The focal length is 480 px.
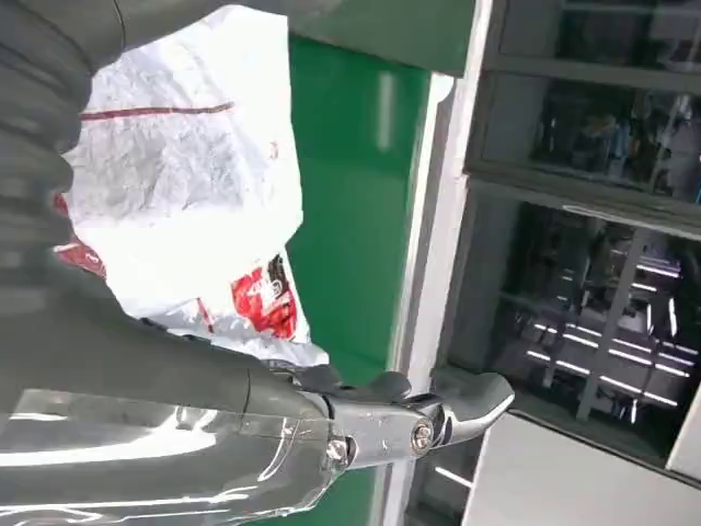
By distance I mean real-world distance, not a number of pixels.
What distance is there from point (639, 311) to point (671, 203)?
1.942ft

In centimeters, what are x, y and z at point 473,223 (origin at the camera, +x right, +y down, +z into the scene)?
(71.4, -23.0, 268.4)

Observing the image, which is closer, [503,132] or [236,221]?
[236,221]

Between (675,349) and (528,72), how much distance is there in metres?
1.615

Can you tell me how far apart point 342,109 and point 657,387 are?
2.575 m

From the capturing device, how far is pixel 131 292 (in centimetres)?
31.5

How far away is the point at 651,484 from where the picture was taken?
7.528 ft

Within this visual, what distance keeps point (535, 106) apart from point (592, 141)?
1.122 feet

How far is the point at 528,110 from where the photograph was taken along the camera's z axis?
7.884ft

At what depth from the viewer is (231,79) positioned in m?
0.325

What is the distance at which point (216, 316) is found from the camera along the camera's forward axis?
399 millimetres

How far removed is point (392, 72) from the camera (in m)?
0.612

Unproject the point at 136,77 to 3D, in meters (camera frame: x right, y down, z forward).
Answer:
(-0.123, -0.107, 0.285)

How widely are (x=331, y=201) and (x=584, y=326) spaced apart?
2360 millimetres

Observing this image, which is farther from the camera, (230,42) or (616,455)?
(616,455)

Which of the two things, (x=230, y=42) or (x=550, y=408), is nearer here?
(x=230, y=42)

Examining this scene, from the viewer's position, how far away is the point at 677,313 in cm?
224.4

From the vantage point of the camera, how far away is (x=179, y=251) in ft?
1.084

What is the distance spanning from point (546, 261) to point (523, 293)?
22.6 cm

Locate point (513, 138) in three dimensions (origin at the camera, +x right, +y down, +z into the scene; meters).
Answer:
(0.869, -0.663, 2.458)

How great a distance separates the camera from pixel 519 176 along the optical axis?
96.06 inches
